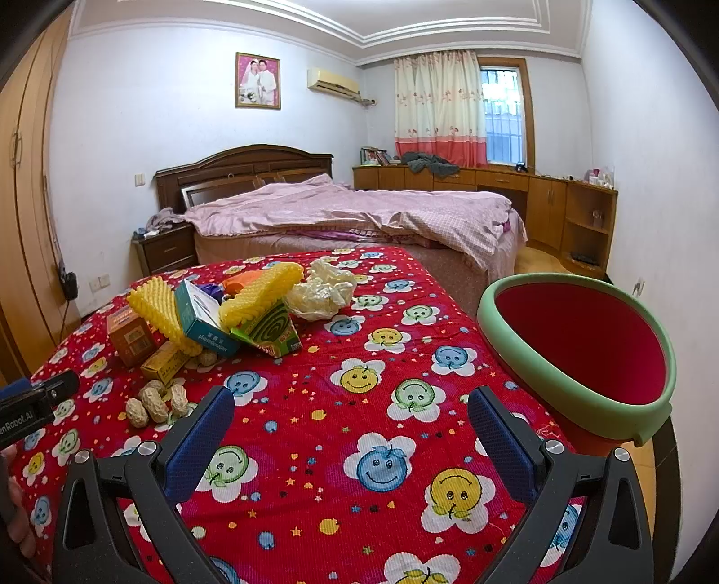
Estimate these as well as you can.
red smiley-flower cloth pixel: (359,404)
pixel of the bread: Not in view.
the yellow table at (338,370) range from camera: No yellow table in this image.
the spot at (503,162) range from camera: 2.76 m.
